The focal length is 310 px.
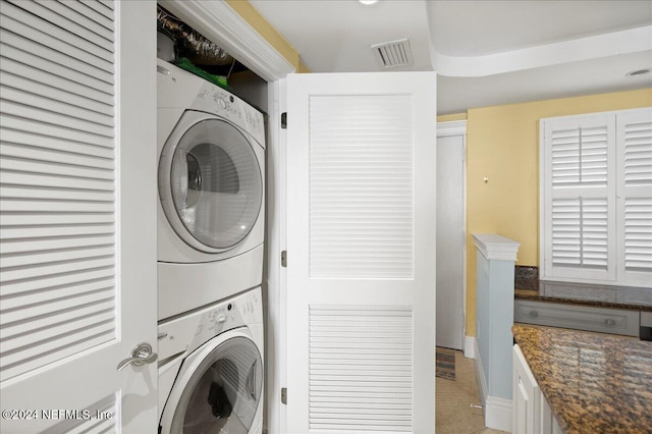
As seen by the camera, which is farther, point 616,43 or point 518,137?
point 518,137

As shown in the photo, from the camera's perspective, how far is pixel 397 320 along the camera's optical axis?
1616 mm

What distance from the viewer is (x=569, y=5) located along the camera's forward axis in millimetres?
1724

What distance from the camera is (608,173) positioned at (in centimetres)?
252

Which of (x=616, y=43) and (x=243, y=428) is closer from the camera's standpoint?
(x=243, y=428)

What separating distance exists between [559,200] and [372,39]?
220 centimetres

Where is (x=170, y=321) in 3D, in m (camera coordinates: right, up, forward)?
(-0.55, -0.37, 1.10)

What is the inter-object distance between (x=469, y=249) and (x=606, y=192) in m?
1.15

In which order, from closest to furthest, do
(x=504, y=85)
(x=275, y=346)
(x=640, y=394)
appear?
(x=640, y=394), (x=275, y=346), (x=504, y=85)

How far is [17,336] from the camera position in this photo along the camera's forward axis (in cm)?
61

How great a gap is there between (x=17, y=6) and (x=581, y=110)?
3492mm

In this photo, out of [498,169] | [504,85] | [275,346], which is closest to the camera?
[275,346]

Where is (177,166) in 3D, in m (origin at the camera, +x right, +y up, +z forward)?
(-0.53, 0.18, 1.12)

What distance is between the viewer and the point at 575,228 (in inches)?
104

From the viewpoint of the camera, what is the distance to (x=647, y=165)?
2404 millimetres

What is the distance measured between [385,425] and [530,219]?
2.23 metres

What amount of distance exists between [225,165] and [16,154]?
2.56 ft

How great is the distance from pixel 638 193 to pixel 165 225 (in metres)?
3.31

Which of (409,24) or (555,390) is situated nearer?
(555,390)

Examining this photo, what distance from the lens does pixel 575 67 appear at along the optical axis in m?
2.16

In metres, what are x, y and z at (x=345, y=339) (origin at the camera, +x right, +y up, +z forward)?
(0.10, -0.65, 1.63)

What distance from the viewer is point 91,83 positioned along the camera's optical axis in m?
0.74

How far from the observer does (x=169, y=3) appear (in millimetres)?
1054
